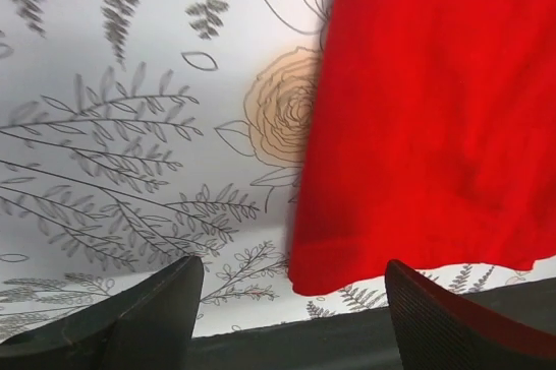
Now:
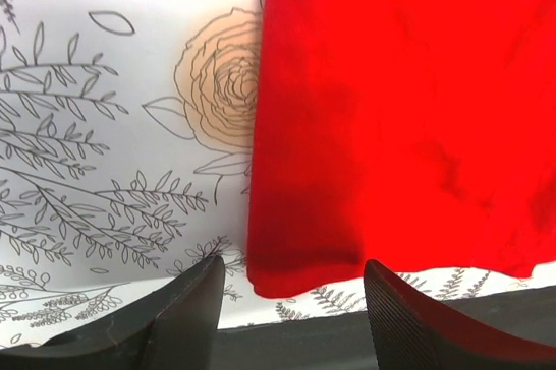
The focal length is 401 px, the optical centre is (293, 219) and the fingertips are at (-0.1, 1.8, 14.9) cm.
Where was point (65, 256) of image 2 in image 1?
[130, 263]
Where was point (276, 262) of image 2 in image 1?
[314, 263]
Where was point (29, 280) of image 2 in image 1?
[95, 286]
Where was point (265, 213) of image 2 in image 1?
[307, 220]
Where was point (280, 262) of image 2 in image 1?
[316, 263]
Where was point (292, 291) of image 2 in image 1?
[326, 289]
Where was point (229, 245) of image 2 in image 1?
[273, 249]
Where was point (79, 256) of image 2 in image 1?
[143, 263]
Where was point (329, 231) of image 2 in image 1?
[360, 234]
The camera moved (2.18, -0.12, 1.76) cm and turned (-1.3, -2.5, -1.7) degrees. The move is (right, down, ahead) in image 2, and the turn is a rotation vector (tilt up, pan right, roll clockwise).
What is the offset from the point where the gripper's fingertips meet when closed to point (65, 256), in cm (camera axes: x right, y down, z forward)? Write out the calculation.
In image 1: (130, 263)
Lens distortion: small
Corrected for the turn = (130, 263) rotated by (1.3, 2.5, 1.7) degrees = (149, 249)
Parallax in x = 149 - 65 = 84 px
Pixels from centre = 149 - 293 = -144 px
Depth = (focal length · move right - pixels from centre · move ahead) / parallax = (401 · 2.18 - (-144) · 1.76) / 84 = (874.18 - (-253.44)) / 84 = 1127.62 / 84 = 13.4 cm
Right of the camera = (x - centre x) · depth / focal length = (65 - 293) · 13.4 / 401 = -7.6 cm
Down from the camera = (y - centre y) · depth / focal length = (256 - 219) · 13.4 / 401 = 1.2 cm
From the fingertips = (right, down, depth) - fingertips = (-7.6, 1.2, 13.4) - (-0.1, 1.8, 14.9) = (-7.5, -0.6, -1.5) cm
Between the fingers? no
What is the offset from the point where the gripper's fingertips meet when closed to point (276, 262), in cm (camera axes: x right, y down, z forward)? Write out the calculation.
In image 1: (314, 263)
Lens distortion: small
Corrected for the turn = (314, 263) rotated by (1.3, 2.5, 1.7) degrees = (330, 255)
Parallax in x = 330 - 276 = 54 px
Pixels from centre = 330 - 293 = 37 px
Depth = (focal length · move right - pixels from centre · move ahead) / parallax = (401 · 2.18 - 37 · 1.76) / 54 = (874.18 - 65.12) / 54 = 809.06 / 54 = 15.0 cm
Right of the camera = (x - centre x) · depth / focal length = (276 - 293) · 15.0 / 401 = -0.6 cm
Down from the camera = (y - centre y) · depth / focal length = (262 - 219) · 15.0 / 401 = 1.6 cm
From the fingertips = (right, down, depth) - fingertips = (-0.6, 1.6, 15.0) - (-0.1, 1.8, 14.9) = (-0.5, -0.2, 0.1) cm
Between the fingers? yes
